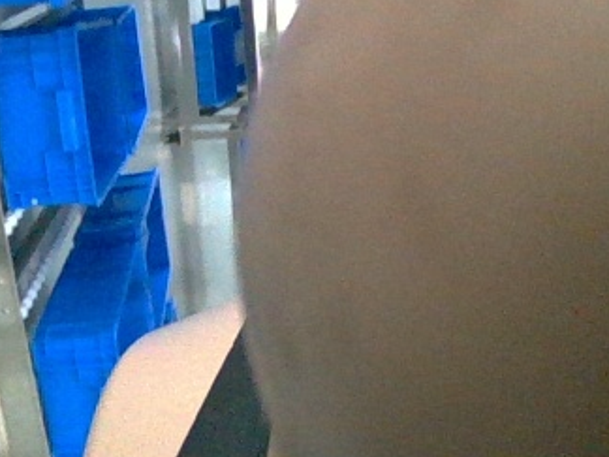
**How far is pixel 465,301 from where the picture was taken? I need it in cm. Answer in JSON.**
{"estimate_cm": 6.6}

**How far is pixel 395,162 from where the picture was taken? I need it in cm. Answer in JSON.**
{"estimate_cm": 6.9}

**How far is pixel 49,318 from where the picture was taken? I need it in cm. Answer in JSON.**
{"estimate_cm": 138.5}

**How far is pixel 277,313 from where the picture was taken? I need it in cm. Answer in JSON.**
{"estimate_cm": 8.2}

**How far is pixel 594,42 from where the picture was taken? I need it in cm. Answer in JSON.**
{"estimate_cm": 5.9}

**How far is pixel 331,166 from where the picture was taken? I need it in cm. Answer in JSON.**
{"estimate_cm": 7.4}

